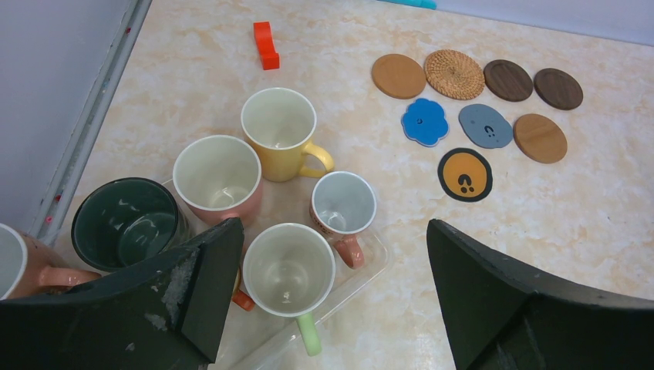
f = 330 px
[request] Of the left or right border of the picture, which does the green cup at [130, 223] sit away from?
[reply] right
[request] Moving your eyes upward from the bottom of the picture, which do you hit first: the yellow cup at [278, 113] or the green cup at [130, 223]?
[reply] the green cup
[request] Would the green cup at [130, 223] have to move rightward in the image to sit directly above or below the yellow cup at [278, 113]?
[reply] yes
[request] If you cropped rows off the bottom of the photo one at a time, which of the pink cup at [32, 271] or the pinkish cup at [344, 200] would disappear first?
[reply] the pink cup
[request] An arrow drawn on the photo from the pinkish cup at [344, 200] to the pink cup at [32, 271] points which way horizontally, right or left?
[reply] left
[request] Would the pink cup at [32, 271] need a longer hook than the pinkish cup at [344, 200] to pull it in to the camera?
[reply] no
